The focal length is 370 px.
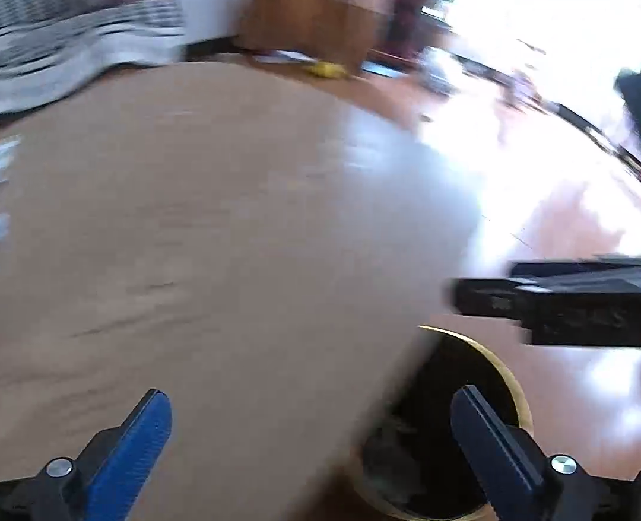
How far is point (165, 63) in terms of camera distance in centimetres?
95.4

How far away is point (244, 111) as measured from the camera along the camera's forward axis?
37.5cm

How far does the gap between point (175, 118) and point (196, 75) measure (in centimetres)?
15.2

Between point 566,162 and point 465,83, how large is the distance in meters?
0.99

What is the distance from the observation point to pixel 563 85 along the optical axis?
7.718 feet

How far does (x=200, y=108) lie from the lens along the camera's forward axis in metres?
0.37

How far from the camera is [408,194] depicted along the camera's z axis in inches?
12.06

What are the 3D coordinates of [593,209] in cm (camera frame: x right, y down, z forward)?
(133.3, -28.1, 140.9)

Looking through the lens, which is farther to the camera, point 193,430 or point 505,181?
point 505,181

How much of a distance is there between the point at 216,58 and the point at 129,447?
84.14 inches

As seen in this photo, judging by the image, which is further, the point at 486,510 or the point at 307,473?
the point at 486,510

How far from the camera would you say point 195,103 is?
1.253ft

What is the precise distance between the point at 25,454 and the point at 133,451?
4.57 inches

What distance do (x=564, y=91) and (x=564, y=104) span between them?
0.396ft

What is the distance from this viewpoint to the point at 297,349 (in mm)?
190

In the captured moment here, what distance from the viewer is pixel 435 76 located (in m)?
1.93

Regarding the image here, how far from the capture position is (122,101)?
0.38m

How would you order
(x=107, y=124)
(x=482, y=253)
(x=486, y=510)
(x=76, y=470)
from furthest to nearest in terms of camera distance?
(x=482, y=253), (x=107, y=124), (x=486, y=510), (x=76, y=470)

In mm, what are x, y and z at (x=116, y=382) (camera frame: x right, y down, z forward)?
(-104, 61, 158)

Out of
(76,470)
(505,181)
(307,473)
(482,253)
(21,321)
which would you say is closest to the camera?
(76,470)

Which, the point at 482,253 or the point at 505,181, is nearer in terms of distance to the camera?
the point at 482,253

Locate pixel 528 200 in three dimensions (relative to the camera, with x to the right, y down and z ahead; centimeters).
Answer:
(82.6, -25.3, 127.2)

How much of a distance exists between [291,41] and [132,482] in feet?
7.54
